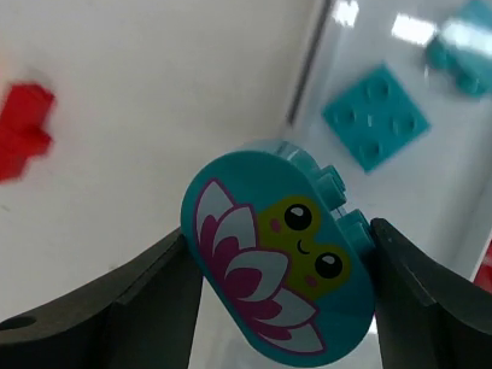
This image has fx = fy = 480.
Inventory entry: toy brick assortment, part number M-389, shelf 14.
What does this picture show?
A dark gripper is holding a decorated toy piece above a pale surface, with other toy bricks blurred in the background.
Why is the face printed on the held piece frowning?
It isn't frowning; it's smiling.
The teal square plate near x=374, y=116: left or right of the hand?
Easy: right.
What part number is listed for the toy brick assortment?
M-389
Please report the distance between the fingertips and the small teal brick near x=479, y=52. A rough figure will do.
The small teal brick near x=479, y=52 is 88 mm away.
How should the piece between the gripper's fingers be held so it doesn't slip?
Keep a steady, gentle grip on its opposite sides.
